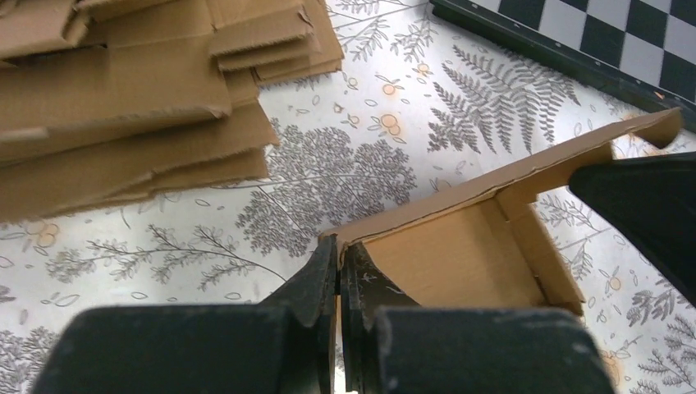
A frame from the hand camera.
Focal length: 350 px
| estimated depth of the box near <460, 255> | 226 millimetres |
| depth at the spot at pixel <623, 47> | 275 millimetres |
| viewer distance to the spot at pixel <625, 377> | 248 millimetres |
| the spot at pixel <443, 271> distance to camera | 222 millimetres |
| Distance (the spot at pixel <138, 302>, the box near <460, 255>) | 194 millimetres |
